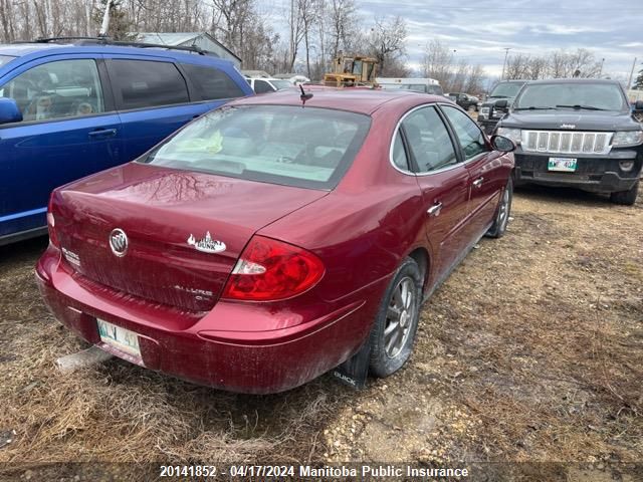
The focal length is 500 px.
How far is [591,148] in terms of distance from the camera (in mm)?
6742

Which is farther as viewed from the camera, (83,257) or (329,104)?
(329,104)

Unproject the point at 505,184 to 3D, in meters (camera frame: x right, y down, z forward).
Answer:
(1.83, -0.56, 5.00)

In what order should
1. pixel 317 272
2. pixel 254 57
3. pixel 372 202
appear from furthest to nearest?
pixel 254 57 → pixel 372 202 → pixel 317 272

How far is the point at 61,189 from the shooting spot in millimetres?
2525

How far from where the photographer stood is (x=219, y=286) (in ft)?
6.51

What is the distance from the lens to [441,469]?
7.23ft

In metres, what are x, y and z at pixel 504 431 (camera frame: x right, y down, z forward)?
(0.88, 0.92, 2.43)

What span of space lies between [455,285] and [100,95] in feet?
11.2

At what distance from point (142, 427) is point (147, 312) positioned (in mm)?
578

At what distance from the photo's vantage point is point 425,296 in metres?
3.11

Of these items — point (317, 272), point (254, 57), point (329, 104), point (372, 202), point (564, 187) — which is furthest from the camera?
point (254, 57)

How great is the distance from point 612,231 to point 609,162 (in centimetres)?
120

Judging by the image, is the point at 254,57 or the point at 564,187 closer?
the point at 564,187

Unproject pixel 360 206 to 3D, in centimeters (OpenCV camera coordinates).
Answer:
(17, -16, 228)

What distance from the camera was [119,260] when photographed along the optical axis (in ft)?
7.18

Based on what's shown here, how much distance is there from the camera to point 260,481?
6.82 ft

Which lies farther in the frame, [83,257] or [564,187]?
[564,187]

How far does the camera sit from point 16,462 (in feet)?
6.90

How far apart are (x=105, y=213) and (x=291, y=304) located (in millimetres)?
940

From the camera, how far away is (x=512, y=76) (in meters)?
76.5

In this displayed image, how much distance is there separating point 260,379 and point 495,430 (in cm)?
123

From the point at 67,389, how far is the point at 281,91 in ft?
7.38
